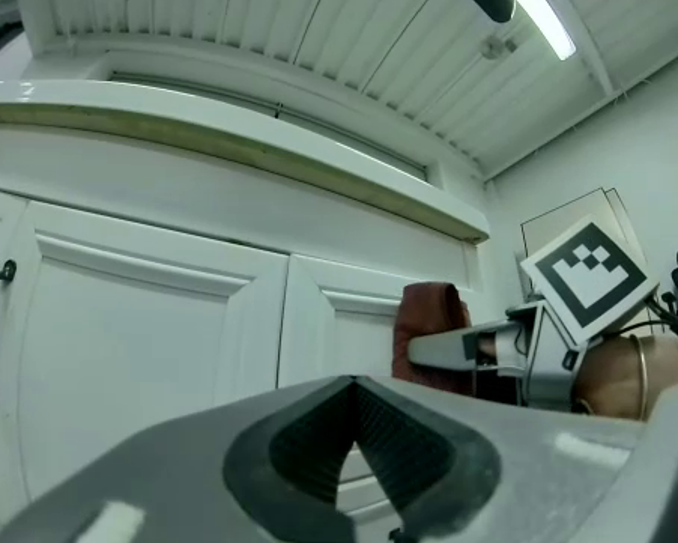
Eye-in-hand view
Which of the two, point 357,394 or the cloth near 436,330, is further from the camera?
The cloth near 436,330

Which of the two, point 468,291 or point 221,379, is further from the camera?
Point 468,291

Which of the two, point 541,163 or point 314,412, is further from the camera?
Point 541,163

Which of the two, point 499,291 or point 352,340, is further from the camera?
Point 499,291

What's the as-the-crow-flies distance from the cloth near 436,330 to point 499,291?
2518 mm

